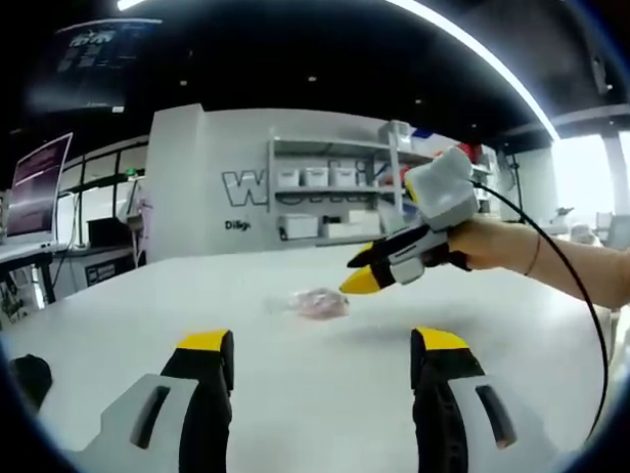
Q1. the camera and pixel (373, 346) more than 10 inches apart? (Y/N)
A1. N

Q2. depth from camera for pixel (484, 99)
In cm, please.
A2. In this image, the depth of pixel (484, 99) is roughly 244.8 centimeters.

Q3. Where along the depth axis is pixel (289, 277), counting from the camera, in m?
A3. The z-distance from the camera to pixel (289, 277) is 0.545 meters.

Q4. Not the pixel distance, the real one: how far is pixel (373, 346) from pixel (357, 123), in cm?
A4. Pixel (373, 346) and pixel (357, 123) are 381.4 centimeters apart.

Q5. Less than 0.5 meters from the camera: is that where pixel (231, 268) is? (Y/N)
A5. N

